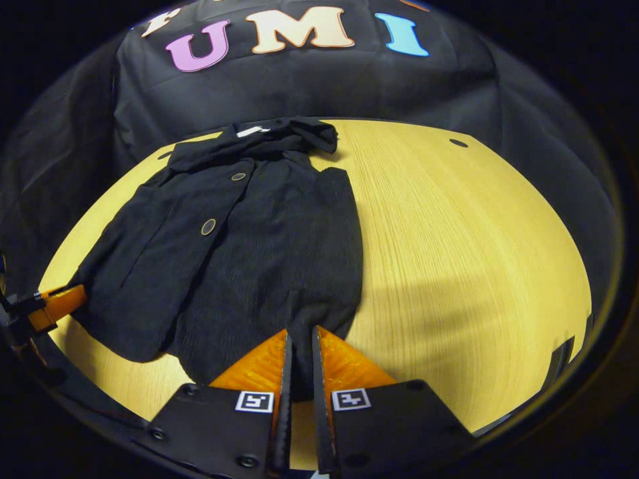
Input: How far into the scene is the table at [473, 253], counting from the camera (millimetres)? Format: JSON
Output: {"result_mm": 188}
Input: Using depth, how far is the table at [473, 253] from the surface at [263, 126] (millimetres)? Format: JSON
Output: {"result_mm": 569}
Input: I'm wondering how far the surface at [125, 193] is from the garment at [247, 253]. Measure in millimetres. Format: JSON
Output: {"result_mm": 400}
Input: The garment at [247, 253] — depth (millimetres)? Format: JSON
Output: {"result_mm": 194}
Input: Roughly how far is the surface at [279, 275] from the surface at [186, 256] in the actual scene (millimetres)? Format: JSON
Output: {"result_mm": 100}
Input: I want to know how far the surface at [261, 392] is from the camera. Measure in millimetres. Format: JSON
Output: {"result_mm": 68}
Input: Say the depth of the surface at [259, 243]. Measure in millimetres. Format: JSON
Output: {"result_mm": 202}
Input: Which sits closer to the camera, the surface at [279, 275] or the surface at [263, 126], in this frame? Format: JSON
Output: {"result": "surface at [279, 275]"}
